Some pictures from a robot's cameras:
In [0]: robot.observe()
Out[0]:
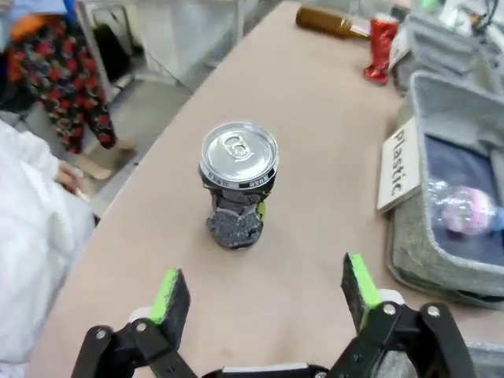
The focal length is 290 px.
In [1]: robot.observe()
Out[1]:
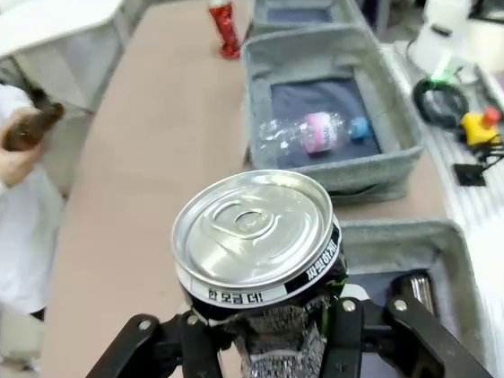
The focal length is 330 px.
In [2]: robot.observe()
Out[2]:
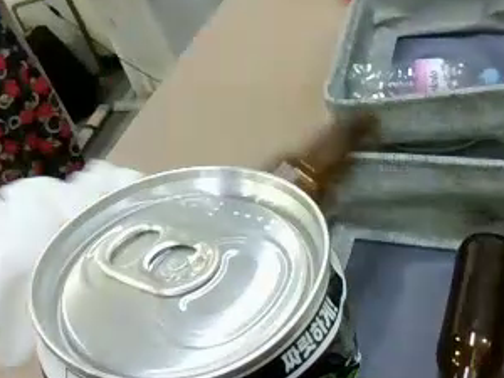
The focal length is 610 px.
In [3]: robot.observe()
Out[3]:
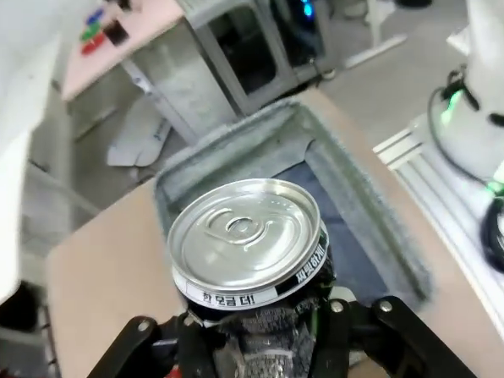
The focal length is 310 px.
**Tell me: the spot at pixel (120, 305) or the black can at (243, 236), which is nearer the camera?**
The black can at (243, 236)

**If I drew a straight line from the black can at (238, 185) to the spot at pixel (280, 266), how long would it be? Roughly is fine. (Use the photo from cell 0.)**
13 centimetres

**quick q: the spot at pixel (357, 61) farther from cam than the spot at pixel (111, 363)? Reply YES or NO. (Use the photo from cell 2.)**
YES

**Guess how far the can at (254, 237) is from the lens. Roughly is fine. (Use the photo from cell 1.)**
10 centimetres

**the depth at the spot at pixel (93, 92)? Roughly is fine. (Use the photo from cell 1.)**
191 centimetres

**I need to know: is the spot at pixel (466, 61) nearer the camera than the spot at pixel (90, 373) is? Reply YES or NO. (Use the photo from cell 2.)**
NO

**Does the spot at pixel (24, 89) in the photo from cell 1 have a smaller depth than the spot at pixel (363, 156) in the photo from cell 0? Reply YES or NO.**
NO

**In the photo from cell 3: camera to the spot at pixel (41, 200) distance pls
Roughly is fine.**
155 centimetres

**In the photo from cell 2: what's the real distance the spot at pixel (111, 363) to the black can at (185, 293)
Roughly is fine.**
2 centimetres

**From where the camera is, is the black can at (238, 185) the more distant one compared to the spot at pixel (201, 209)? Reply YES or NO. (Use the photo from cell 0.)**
NO

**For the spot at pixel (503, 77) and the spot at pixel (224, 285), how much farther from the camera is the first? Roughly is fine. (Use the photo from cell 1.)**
58 centimetres

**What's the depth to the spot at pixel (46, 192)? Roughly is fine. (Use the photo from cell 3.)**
162 centimetres

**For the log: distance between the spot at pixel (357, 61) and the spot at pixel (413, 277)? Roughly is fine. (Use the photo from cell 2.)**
28 centimetres

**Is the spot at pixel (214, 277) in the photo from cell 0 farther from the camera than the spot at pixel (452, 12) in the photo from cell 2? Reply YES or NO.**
NO

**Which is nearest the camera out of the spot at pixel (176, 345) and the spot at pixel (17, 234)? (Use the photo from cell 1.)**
The spot at pixel (176, 345)

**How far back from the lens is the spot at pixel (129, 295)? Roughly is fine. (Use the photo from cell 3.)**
40 centimetres

